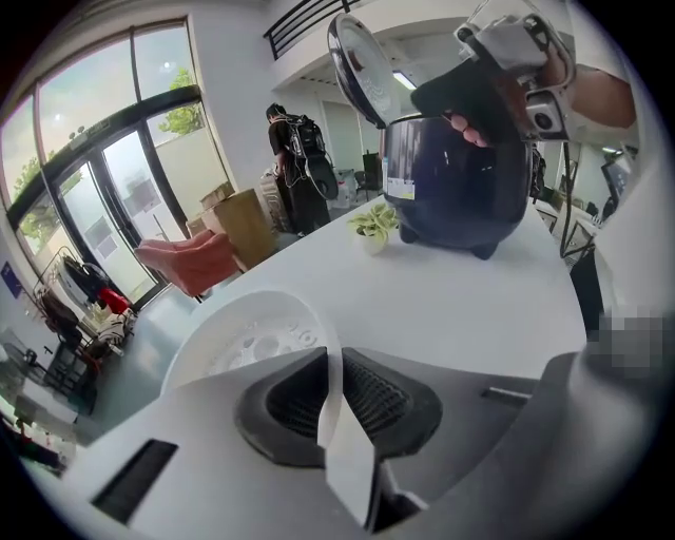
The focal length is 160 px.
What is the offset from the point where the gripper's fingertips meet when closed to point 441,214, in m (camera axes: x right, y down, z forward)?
(0.158, -0.139, 0.098)

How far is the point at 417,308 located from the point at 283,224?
2.37 metres

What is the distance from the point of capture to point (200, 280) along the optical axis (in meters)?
1.06

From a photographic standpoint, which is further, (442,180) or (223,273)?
(223,273)

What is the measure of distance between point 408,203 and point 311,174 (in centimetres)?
136.8

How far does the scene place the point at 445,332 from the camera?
0.15 m

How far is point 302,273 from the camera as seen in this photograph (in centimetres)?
30.6

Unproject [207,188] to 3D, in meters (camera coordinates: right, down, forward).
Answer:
(-1.997, -1.317, 1.985)

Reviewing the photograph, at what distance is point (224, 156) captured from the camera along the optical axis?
6.059 ft

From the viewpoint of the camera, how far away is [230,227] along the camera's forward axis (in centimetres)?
137.2

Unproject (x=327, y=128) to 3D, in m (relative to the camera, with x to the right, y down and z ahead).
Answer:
(-0.111, -3.297, 2.949)

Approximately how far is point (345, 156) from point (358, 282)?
4597 millimetres

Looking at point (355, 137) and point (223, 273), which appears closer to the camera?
point (223, 273)

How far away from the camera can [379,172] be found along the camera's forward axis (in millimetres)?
3856

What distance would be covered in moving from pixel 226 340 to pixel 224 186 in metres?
1.62

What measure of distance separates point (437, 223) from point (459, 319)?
0.15 m

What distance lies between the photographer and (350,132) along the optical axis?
3.51 meters

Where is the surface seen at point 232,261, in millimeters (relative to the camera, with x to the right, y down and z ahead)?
(-908, -86, 1311)

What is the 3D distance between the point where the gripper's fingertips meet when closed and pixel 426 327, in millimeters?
118

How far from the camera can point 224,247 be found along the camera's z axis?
117.2cm

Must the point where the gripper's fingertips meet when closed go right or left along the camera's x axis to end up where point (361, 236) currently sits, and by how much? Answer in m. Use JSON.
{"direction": "right", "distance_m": 0.041}

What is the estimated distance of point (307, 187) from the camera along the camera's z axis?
1.56 m

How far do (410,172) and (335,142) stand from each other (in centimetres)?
429.8

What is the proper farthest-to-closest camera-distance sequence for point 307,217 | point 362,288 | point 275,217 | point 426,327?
1. point 275,217
2. point 307,217
3. point 362,288
4. point 426,327

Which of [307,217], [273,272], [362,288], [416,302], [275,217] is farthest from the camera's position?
[275,217]
